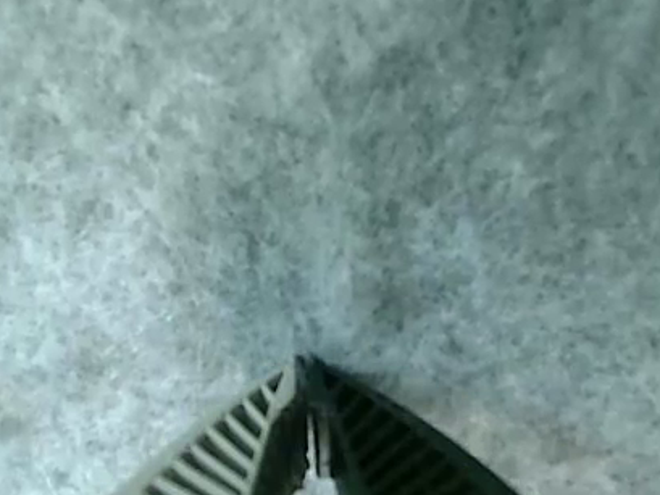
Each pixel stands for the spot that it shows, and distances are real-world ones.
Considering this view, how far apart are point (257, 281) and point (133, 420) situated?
0.128 ft

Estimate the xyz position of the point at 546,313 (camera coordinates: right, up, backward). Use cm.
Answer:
(3.8, -1.2, -12.7)

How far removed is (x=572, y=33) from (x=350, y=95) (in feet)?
0.118

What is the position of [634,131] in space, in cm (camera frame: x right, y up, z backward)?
(5.0, 1.9, -11.8)

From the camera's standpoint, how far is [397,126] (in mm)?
122

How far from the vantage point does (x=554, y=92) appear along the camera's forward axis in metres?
0.118

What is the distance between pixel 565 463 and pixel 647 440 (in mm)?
15

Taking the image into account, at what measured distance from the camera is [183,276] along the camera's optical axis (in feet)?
0.436

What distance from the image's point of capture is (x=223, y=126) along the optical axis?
0.128m

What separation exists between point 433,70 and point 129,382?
81 mm

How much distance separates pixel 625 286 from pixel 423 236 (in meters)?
0.036

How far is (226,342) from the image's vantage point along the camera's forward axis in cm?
13.6

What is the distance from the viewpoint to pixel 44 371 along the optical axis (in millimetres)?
142

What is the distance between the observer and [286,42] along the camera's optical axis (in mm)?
119

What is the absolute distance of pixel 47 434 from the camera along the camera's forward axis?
145 mm

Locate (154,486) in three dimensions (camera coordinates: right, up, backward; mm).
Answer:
(-26, -35, -107)

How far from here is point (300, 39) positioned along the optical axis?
119mm

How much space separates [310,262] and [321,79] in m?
0.031
